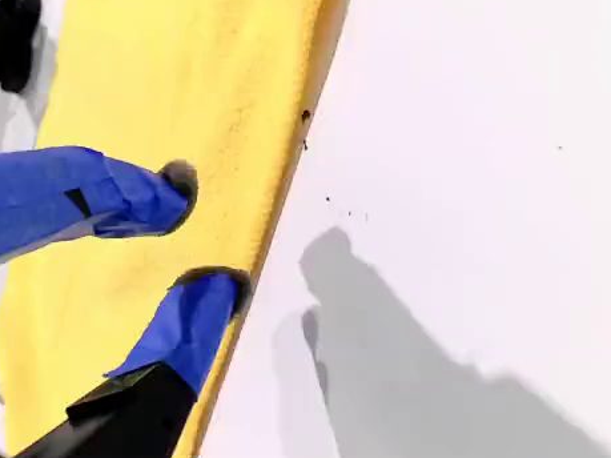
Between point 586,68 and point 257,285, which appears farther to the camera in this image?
point 257,285

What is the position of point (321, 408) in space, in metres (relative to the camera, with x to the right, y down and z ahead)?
(0.004, 0.045, 0.152)

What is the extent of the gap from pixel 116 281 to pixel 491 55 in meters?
0.202

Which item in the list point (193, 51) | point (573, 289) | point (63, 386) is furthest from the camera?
point (63, 386)

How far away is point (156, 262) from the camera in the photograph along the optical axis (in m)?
0.238

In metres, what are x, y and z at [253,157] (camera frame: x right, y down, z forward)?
(-0.016, -0.022, 0.186)

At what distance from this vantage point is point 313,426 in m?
0.153

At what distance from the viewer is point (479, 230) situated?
12.1 cm

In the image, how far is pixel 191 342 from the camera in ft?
0.362

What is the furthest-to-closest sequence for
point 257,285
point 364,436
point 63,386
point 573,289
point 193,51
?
point 63,386 > point 193,51 > point 257,285 > point 364,436 > point 573,289

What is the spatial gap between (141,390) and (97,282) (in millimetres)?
215

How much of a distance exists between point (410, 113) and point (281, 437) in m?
0.091

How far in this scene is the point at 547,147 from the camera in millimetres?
111

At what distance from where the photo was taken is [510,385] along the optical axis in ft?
0.366

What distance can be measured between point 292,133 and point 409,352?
0.073 metres

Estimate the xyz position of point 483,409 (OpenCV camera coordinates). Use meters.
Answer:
(0.033, 0.034, 0.115)

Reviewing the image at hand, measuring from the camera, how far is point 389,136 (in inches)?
5.63

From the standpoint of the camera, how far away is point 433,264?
12.9 cm

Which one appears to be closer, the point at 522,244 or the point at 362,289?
the point at 522,244

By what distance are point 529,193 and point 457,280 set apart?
2.2 centimetres

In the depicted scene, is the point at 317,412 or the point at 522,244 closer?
the point at 522,244

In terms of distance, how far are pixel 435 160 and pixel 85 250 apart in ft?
0.765

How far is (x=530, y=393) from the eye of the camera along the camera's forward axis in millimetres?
108
